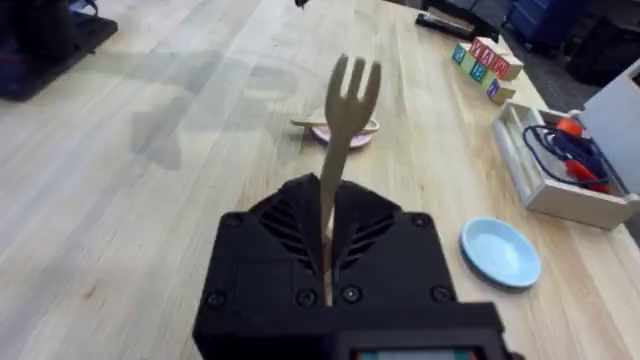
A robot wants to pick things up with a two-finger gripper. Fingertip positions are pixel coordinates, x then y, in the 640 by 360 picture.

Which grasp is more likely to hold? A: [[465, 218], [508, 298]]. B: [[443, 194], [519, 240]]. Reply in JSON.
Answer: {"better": "A", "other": "finger_hits_object"}

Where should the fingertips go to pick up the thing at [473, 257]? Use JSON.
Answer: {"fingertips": [[459, 223], [537, 287]]}

